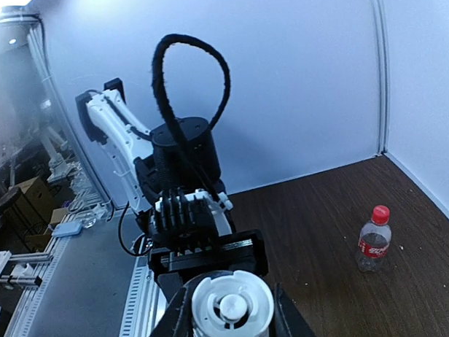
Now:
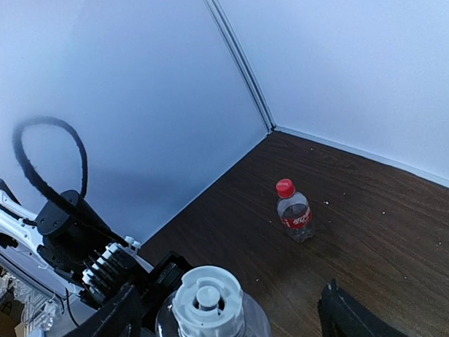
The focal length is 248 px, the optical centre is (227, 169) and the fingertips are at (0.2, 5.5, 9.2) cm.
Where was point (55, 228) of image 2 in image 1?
[171, 144]
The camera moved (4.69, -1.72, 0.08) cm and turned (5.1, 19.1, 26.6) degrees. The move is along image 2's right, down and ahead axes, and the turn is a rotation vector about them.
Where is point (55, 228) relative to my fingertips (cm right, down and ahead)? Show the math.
In image 1: (171, 144)
Lens distortion: too large to triangulate
Depth by eye ≈ 17.5 cm
Right of the camera ≈ -15.0 cm
Down from the camera ≈ 5.2 cm
From the fingertips = (right, down, depth) - fingertips = (-15.0, 5.2, 17.5) - (0.2, 5.5, 9.2) = (-15.2, -0.3, 8.3) cm
If I closed now, would that point be between the fingertips? no
